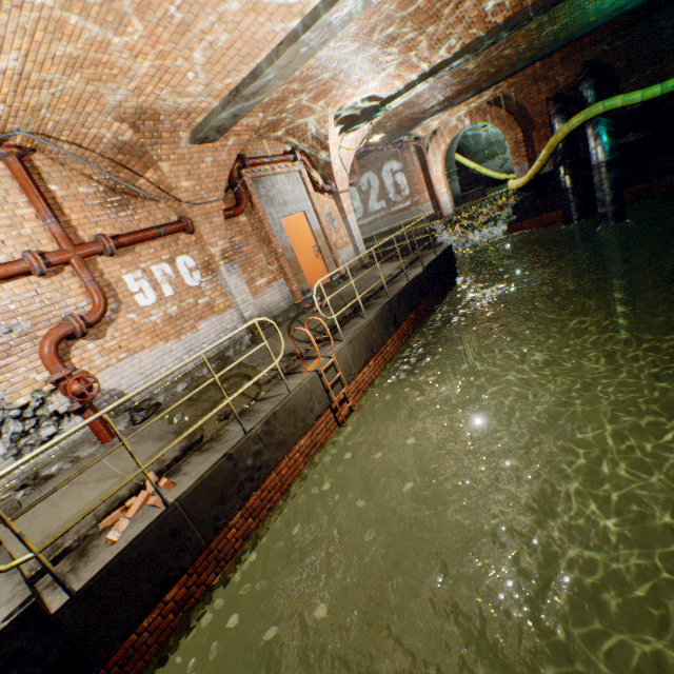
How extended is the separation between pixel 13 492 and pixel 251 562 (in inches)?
127

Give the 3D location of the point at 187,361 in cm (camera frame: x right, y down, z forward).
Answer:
(-186, 31, 420)

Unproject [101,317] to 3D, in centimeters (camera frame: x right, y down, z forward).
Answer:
(-372, -31, 533)

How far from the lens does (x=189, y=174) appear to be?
6.19 metres

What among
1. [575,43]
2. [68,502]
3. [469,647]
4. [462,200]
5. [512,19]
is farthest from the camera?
[462,200]

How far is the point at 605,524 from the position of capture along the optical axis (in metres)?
6.91

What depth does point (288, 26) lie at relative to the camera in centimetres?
410

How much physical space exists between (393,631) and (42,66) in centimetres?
941

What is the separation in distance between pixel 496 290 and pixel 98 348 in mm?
16562

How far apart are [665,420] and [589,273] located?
723 cm

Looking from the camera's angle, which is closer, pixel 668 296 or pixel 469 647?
pixel 469 647

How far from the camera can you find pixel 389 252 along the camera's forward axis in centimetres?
1856

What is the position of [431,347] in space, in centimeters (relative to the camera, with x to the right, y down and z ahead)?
(276, 29, 988)

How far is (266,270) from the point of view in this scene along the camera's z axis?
831 cm

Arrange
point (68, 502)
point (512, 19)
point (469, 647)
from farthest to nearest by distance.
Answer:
point (512, 19)
point (469, 647)
point (68, 502)

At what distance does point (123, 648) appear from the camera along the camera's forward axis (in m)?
3.35

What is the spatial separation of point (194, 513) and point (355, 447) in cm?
331

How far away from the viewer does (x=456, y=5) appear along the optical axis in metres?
5.93

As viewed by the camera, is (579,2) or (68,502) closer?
(68,502)

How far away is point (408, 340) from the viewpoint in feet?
28.6

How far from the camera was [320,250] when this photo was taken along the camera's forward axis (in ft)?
32.3

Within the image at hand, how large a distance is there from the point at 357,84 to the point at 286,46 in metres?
3.93

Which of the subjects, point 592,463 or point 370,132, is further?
point 370,132
